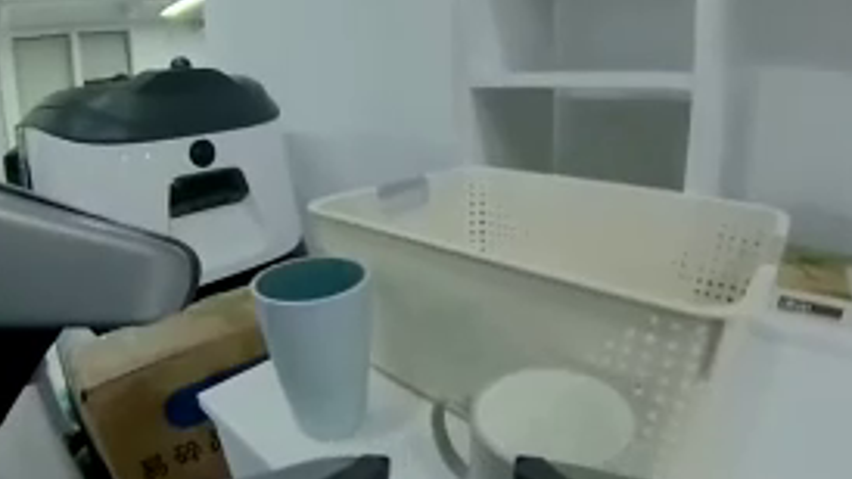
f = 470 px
white cup pixel = (x=548, y=433)
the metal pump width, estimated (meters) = Not in the image.
